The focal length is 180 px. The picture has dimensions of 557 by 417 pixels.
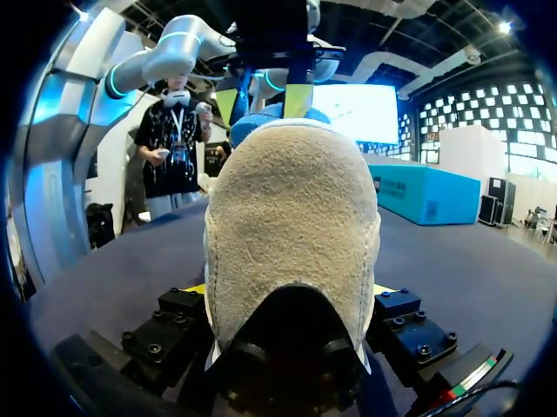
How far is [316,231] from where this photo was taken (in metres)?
0.062

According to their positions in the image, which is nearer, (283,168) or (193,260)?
(283,168)

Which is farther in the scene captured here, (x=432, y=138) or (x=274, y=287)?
(x=432, y=138)

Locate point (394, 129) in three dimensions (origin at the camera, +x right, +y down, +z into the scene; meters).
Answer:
(0.954, -0.779, 1.357)

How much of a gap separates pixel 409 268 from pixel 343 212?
197mm

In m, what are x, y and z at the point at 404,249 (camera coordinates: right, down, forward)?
(0.178, 0.057, 0.245)

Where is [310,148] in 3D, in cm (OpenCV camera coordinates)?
(0.7, -2.4, 6.4)

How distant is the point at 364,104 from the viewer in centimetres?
144.6

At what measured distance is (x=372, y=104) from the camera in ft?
4.590

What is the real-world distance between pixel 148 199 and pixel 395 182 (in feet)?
4.059

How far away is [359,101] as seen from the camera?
1.461 meters

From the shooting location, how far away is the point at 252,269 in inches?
2.41

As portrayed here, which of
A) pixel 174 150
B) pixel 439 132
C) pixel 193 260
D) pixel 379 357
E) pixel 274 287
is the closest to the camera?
pixel 274 287

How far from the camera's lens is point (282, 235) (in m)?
0.062

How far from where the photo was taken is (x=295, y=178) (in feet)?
0.209

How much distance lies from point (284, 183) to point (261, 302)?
0.141ft

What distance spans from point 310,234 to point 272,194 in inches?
0.75

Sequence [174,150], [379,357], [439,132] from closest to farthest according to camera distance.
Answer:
[379,357] → [174,150] → [439,132]

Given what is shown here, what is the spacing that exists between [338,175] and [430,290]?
0.181m

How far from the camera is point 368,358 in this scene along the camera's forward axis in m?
0.086

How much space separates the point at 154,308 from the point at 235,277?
125 mm

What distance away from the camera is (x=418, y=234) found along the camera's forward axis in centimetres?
30.3

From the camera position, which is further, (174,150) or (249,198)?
(174,150)
